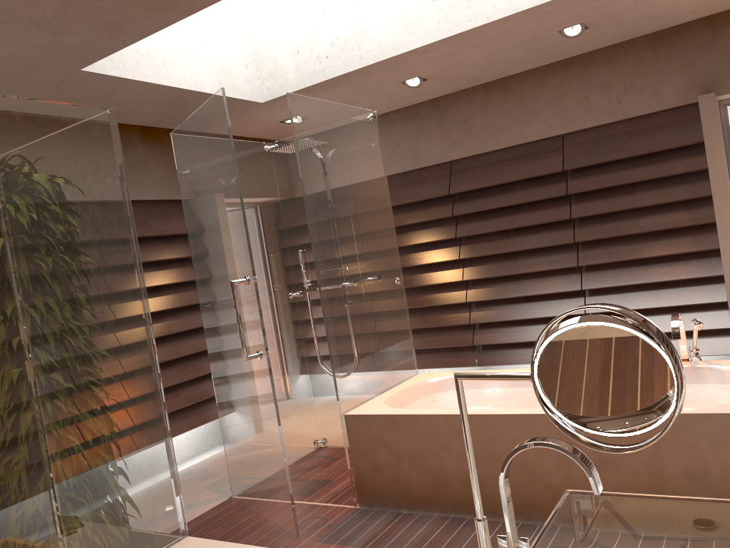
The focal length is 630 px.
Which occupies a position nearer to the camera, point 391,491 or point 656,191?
point 391,491

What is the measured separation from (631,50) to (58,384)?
4571 millimetres

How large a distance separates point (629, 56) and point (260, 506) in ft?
13.2

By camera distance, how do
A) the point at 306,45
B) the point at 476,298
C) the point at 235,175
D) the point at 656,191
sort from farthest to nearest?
the point at 476,298, the point at 656,191, the point at 306,45, the point at 235,175

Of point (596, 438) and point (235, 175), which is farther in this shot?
point (235, 175)

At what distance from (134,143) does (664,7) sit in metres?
3.78

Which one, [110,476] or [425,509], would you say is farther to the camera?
[425,509]

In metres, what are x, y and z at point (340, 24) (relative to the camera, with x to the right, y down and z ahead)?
(-0.16, -1.62, 4.12)

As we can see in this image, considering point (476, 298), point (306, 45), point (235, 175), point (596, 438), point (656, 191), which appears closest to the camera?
point (596, 438)

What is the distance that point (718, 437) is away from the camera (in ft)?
7.88

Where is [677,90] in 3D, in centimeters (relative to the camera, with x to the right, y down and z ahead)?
(224, -131, 453)

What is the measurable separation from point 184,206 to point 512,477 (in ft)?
7.68

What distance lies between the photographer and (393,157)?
5788 millimetres

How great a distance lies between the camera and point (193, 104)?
429 centimetres

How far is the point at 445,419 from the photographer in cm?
300

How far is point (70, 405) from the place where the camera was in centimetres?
152

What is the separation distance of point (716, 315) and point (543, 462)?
2529 millimetres

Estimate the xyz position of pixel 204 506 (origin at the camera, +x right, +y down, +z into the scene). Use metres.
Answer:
(-0.94, 1.37, 3.72)

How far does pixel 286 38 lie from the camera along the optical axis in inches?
171

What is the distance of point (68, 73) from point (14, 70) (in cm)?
26

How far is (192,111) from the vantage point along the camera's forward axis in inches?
176

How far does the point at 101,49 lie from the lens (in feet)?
10.1

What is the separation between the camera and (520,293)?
523cm
